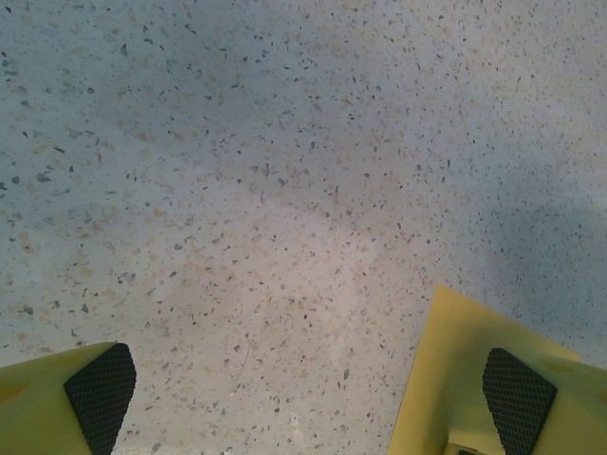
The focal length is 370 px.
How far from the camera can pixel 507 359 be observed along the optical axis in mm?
82

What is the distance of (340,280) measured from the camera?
0.633ft

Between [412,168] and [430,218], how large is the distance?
3.3 cm

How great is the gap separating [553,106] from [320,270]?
0.818 ft

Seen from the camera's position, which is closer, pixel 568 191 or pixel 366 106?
pixel 366 106

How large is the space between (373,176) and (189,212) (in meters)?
0.101

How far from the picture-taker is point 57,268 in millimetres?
132

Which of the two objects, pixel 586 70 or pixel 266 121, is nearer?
pixel 266 121

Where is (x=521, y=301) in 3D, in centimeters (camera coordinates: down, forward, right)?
(5.6, 27.1, 16.1)

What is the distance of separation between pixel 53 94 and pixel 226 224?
79mm

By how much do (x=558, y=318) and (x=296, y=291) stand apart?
244 mm

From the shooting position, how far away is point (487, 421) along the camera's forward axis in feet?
0.842

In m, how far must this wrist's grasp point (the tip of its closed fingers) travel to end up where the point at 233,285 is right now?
0.079

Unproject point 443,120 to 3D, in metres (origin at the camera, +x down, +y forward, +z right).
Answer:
(-0.067, 0.230, 0.088)

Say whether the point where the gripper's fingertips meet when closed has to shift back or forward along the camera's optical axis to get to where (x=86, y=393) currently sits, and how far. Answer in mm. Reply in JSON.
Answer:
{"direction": "back", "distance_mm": 18}

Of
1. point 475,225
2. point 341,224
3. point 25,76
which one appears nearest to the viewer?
point 25,76

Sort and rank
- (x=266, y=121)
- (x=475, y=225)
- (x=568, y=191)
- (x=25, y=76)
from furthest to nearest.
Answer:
(x=568, y=191) > (x=475, y=225) > (x=266, y=121) > (x=25, y=76)

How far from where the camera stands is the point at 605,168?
1.100ft

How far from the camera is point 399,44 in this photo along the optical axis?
0.698ft

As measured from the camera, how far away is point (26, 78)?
0.420ft

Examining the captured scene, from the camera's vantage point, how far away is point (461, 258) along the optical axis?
23.9cm

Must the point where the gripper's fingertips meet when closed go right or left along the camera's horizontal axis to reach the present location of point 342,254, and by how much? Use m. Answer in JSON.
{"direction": "right", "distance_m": 0.019}

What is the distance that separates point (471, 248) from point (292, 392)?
14.9 cm

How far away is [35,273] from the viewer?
0.424ft

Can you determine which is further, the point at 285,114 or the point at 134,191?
the point at 285,114

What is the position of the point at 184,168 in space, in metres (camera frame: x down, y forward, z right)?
(-0.025, 0.154, -0.050)

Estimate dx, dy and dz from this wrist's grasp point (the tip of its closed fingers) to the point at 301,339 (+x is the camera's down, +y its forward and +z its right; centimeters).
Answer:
(2.1, 8.8, -0.2)
